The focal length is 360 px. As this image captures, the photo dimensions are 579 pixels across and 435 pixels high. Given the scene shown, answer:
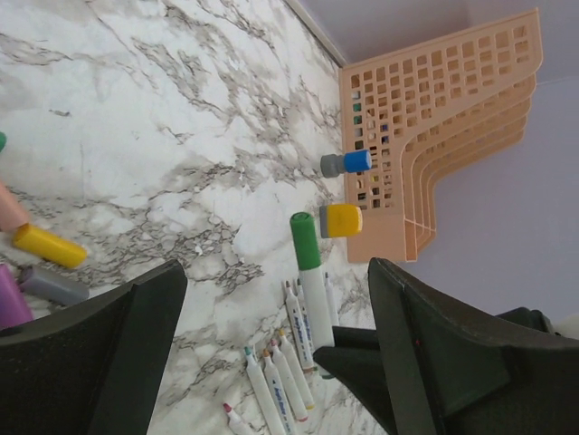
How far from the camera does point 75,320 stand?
0.270 feet

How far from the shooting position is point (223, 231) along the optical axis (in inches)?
11.86

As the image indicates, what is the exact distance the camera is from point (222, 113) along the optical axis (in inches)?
12.24

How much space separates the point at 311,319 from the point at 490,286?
0.69 meters

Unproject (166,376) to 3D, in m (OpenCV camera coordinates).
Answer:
(-0.086, 0.104, 0.238)

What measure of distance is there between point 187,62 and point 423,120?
360 millimetres

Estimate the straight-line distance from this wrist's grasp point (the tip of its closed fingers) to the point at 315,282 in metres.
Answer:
0.05

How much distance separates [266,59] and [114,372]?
36.5cm

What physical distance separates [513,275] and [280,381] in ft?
2.01

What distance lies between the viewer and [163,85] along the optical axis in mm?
255

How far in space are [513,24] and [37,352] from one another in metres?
0.60

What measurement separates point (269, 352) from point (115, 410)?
267 mm

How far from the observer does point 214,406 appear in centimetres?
27.5

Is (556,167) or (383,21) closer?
(383,21)

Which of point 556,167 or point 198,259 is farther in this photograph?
point 556,167

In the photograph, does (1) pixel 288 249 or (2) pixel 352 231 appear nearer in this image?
(1) pixel 288 249

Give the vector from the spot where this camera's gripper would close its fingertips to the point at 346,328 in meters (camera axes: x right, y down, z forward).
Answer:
(0.042, 0.050, 0.079)

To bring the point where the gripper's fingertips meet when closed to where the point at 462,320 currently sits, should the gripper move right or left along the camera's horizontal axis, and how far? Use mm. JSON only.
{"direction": "right", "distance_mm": 46}

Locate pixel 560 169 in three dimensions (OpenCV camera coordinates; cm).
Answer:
(53.6, -10.7, 70.2)

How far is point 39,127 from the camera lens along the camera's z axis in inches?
7.14

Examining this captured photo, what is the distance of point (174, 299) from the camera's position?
13.5 cm

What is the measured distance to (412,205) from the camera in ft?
1.93

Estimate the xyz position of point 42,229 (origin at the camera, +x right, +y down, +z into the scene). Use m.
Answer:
(-0.122, 0.004, 0.172)

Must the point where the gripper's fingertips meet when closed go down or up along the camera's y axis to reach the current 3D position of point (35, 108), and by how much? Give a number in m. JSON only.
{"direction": "up", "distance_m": 0.077}

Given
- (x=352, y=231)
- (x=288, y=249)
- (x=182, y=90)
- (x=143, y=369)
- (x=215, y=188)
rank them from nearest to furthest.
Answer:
(x=143, y=369) < (x=182, y=90) < (x=215, y=188) < (x=288, y=249) < (x=352, y=231)

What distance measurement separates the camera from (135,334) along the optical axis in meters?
0.10

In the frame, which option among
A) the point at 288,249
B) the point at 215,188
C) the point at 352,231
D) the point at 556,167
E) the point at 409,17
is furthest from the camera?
the point at 556,167
